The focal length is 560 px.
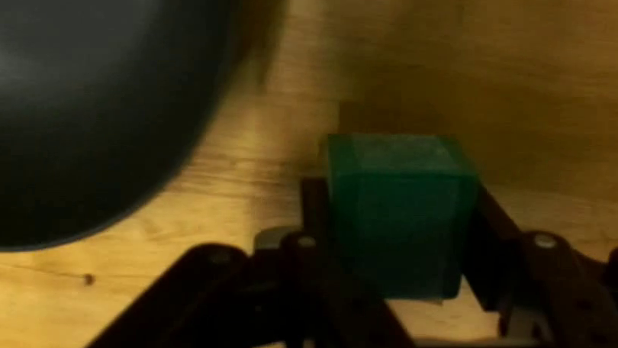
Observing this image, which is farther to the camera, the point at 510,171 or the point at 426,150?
the point at 510,171

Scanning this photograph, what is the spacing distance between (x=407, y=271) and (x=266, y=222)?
0.084 metres

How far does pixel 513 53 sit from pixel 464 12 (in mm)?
22

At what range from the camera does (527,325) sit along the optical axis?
0.107m

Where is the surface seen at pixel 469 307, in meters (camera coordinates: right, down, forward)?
(0.065, 0.054, 0.226)

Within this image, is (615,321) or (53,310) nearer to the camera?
(615,321)

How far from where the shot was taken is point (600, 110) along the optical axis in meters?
0.193

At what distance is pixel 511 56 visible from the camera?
19.0 centimetres

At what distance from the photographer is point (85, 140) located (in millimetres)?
191

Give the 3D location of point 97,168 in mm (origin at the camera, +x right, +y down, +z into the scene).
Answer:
(-69, -2, 182)

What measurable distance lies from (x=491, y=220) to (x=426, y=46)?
0.245 ft

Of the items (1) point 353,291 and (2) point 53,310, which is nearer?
(1) point 353,291

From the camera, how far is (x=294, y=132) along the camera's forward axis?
208 mm

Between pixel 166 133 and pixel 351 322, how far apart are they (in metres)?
0.102

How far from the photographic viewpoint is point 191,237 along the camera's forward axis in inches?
9.04

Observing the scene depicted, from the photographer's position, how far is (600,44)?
0.186 meters

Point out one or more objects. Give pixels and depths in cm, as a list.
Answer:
- bowl [33,136]: 19.5 cm

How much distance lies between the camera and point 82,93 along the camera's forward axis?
19.8 centimetres
